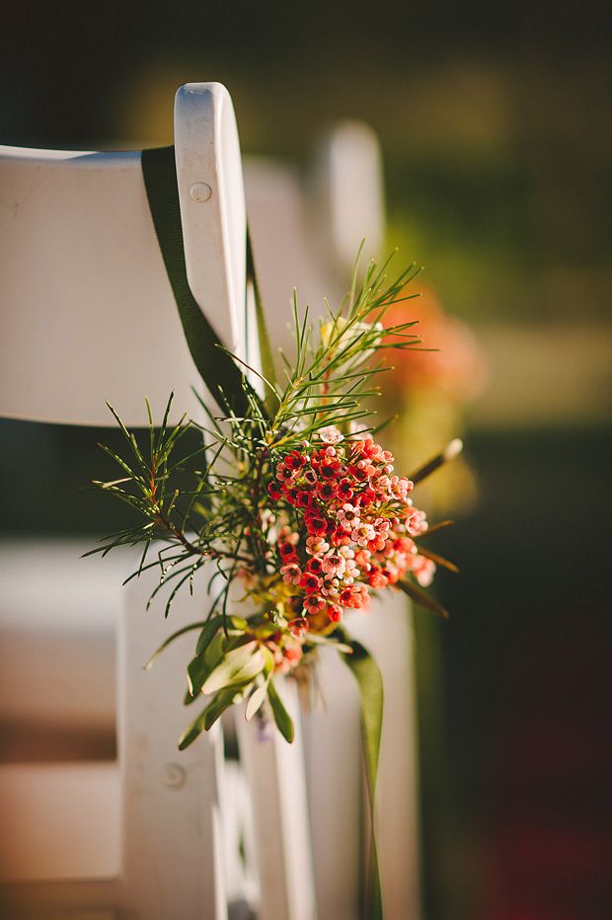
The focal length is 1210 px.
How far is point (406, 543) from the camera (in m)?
0.770
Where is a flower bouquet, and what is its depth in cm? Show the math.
Pixel: (281, 504)
Edges: (187, 745), (372, 264)
Size in pixels = √((372 − 187)² + (745 − 264)²) = 515 px
Physical size ≈ 33.0 cm
Distance = focal length × physical size / size in pixels = 1210 × 33.0 / 515 = 77.5 cm
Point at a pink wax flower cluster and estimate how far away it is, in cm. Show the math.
Pixel: (344, 528)
Edges: (337, 621), (348, 439)
Size in pixels = √((348 − 337)² + (621 − 439)²) = 182 px
Physical size ≈ 11.1 cm
Distance = focal length × physical size / size in pixels = 1210 × 11.1 / 182 = 73.8 cm
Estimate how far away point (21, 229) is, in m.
0.784
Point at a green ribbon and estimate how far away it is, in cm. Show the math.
Pixel: (237, 402)
Edges: (154, 153), (379, 917)
Size in pixels = √((379 − 154)² + (917 − 153)²) = 796 px
Physical size ≈ 50.7 cm
Distance = focal length × physical size / size in pixels = 1210 × 50.7 / 796 = 77.1 cm
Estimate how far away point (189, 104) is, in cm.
71.5
